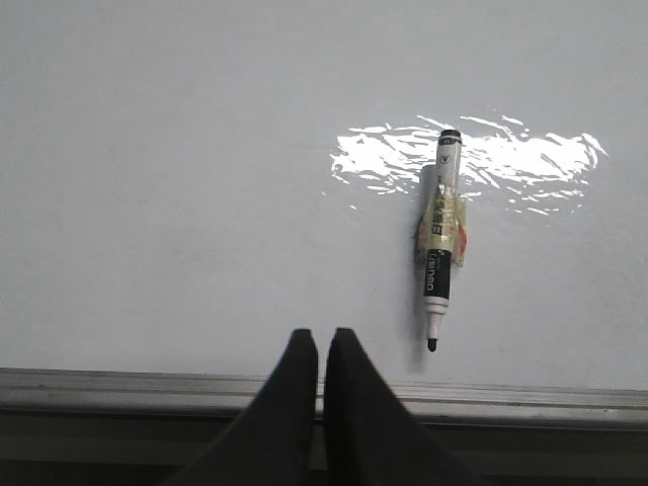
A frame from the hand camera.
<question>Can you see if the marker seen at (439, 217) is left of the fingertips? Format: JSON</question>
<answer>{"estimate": false}</answer>
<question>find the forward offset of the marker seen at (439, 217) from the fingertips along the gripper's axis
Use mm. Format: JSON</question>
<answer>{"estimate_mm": 180}</answer>
